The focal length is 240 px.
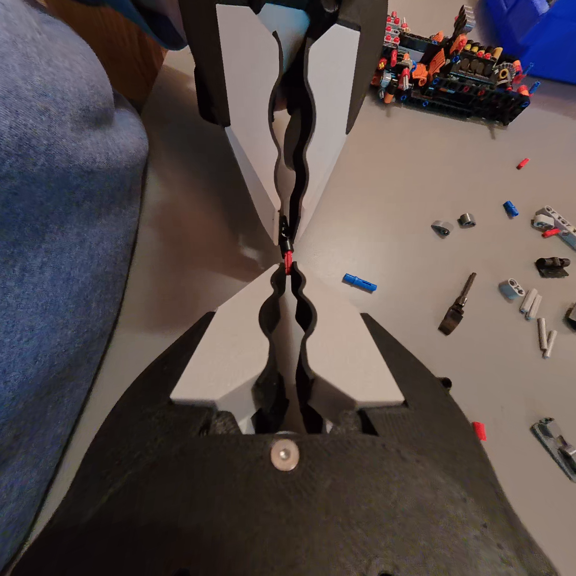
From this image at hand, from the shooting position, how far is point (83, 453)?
124 millimetres

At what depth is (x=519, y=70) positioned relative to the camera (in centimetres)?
25.9

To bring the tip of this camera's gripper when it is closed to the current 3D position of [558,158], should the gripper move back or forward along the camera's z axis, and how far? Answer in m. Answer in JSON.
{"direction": "forward", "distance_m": 0.102}

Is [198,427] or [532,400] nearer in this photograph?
[198,427]

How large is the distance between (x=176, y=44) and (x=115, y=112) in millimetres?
75

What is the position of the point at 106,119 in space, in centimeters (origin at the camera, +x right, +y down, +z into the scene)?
(-9.8, -9.1, 13.1)

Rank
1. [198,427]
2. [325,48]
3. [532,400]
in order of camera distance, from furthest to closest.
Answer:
[532,400] > [325,48] > [198,427]

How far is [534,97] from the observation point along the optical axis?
0.948ft

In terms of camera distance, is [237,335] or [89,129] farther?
[89,129]

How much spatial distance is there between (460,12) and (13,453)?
0.442m

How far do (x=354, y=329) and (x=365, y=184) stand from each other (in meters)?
0.170

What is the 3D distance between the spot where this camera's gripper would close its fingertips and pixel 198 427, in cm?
10.9

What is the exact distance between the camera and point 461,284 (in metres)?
0.188

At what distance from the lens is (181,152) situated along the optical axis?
19.9 cm

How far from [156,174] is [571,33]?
453mm

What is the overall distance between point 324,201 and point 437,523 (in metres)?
0.194

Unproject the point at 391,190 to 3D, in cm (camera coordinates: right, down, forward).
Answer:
(9.1, -8.6, 21.3)

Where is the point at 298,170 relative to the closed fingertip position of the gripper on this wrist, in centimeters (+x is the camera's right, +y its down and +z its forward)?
(0.6, -5.1, -1.6)

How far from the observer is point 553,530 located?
138 millimetres

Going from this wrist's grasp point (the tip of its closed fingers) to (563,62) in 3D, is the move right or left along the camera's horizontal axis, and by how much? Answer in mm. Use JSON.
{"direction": "right", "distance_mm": 324}

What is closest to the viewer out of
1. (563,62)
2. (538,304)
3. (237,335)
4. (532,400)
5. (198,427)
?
(198,427)

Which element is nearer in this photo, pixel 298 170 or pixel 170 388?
pixel 170 388

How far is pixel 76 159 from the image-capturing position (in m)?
0.106

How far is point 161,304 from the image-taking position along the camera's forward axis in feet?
0.510

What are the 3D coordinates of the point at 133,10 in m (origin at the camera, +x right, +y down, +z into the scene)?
(-0.100, -0.179, 0.156)

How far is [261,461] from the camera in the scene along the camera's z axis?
48mm

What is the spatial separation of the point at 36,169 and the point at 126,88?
615 mm
